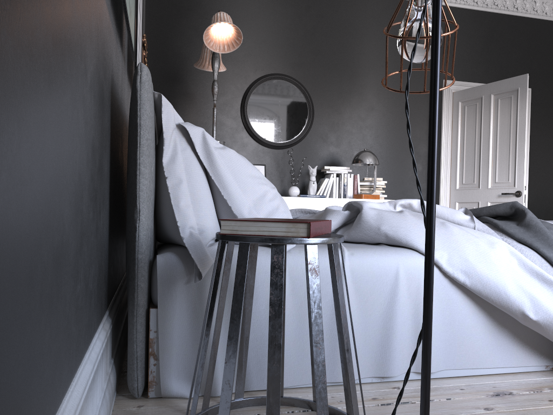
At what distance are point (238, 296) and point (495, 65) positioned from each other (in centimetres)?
657

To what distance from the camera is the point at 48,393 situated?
2.92 feet

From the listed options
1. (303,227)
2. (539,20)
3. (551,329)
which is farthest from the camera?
(539,20)

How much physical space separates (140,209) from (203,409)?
762 millimetres

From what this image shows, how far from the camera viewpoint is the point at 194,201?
1.96 metres

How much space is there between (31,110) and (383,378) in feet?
5.97

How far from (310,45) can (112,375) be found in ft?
16.7

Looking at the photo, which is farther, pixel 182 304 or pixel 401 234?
pixel 401 234

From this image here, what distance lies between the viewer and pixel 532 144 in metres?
6.80

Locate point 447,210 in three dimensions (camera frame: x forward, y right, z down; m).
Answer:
(2.46, 0.88, -0.03)

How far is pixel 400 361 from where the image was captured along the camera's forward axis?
2.09 metres

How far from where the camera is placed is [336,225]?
248cm

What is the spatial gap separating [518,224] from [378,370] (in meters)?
1.07

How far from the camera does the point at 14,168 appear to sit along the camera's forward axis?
0.66m

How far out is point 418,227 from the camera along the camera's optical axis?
224 cm

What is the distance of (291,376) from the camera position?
6.51 feet

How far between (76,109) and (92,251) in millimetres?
490

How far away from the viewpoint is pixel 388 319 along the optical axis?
6.80 feet

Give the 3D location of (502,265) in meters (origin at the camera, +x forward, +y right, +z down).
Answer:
(2.12, 1.00, 0.21)

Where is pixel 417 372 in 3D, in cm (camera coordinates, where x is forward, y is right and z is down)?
(211, 62, 68)

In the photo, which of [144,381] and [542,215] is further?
[542,215]

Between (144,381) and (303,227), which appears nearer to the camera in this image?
(303,227)

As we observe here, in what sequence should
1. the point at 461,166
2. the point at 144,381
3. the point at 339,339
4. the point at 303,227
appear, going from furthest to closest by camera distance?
1. the point at 461,166
2. the point at 144,381
3. the point at 339,339
4. the point at 303,227
